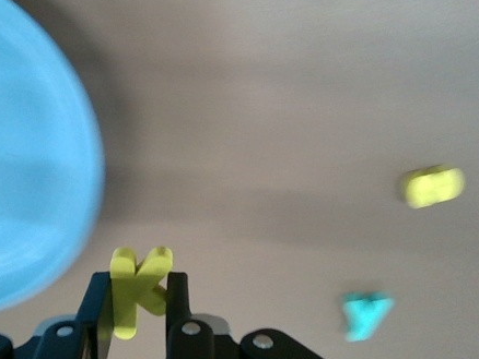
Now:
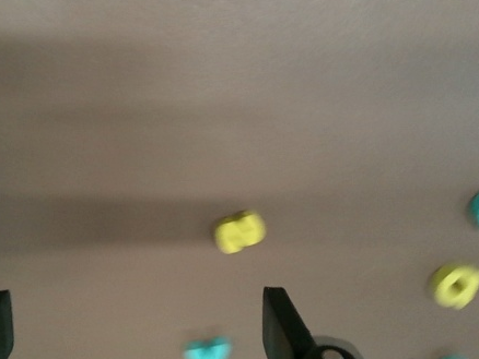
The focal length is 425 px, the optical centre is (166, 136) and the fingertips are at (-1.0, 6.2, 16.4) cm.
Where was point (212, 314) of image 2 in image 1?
[382, 268]
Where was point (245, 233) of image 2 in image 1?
[440, 188]
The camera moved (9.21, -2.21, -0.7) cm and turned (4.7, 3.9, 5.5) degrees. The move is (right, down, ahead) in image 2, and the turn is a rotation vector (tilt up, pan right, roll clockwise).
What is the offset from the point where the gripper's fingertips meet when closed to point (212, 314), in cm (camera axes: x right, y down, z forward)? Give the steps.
Same point in image 1: (382, 268)
Lens distortion: small
Corrected for the turn = (382, 268) rotated by (-4.7, -3.9, -5.5) degrees = (365, 282)
Parallax in x = 365 − 212 = 153 px
Pixels from centre = 365 − 166 = 199 px
Depth = (focal length × move right − pixels from centre × move ahead) ÷ parallax = (425 × 9.21 − 199 × (-0.7)) ÷ 153 = (3914.25 − (-139.3)) ÷ 153 = 4053.55 ÷ 153 = 26.5 cm
Right of the camera = (x − centre x) × depth ÷ focal length = (212 − 166) × 26.5 ÷ 425 = 2.9 cm
Down from the camera = (y − centre y) × depth ÷ focal length = (314 − 136) × 26.5 ÷ 425 = 11.1 cm
From the fingertips = (right, down, depth) − fingertips = (2.9, 11.1, 26.5) − (-1.0, 6.2, 16.4) = (3.9, 4.9, 10.1) cm
Would closing now pinch that exact spot? no
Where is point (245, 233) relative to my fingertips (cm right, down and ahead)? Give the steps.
Same point in image 1: (440, 188)
Lens distortion: small
Corrected for the turn = (440, 188) rotated by (-4.7, -3.9, -5.5) degrees = (409, 196)
Parallax in x = 409 − 245 = 164 px
Pixels from centre = 409 − 166 = 243 px
Depth = (focal length × move right − pixels from centre × move ahead) ÷ parallax = (425 × 9.21 − 243 × (-0.7)) ÷ 164 = (3914.25 − (-170.1)) ÷ 164 = 4084.35 ÷ 164 = 24.9 cm
Right of the camera = (x − centre x) × depth ÷ focal length = (245 − 166) × 24.9 ÷ 425 = 4.6 cm
Down from the camera = (y − centre y) × depth ÷ focal length = (233 − 136) × 24.9 ÷ 425 = 5.7 cm
From the fingertips = (right, down, depth) − fingertips = (4.6, 5.7, 24.9) − (-1.0, 6.2, 16.4) = (5.6, -0.5, 8.5) cm
Would closing now pinch that exact spot? no
